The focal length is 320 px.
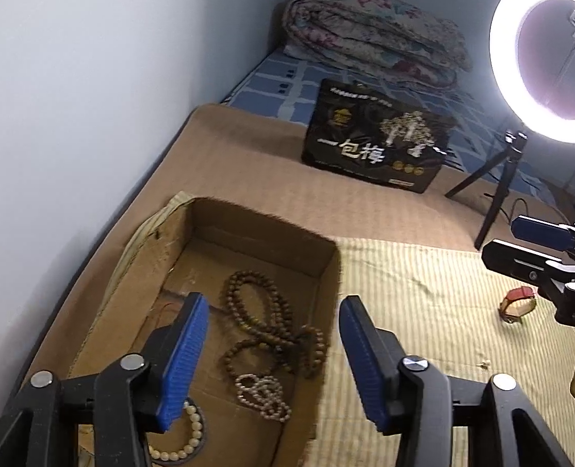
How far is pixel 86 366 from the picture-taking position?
19.2cm

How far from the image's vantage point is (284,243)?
329 millimetres

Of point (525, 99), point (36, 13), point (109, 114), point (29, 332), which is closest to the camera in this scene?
point (36, 13)

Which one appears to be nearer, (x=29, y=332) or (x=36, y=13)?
(x=36, y=13)

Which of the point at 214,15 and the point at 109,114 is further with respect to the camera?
the point at 214,15

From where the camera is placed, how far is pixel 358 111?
1.501 feet

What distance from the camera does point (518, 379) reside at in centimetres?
29.6

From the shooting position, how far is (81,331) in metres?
0.25

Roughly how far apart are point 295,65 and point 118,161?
0.83 meters

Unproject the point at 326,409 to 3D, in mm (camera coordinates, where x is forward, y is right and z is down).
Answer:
(258, 37, 161)

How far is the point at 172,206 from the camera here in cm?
38.3

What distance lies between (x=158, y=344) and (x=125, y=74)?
0.34m

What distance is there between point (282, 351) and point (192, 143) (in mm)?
369

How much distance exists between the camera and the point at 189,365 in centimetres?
9.0

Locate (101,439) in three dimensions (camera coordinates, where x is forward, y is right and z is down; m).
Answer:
(0.047, -0.038, 0.044)

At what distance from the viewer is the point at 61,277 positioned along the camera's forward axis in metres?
0.28

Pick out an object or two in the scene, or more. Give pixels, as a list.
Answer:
- cardboard box [325,274]

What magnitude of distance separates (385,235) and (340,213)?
7.3cm
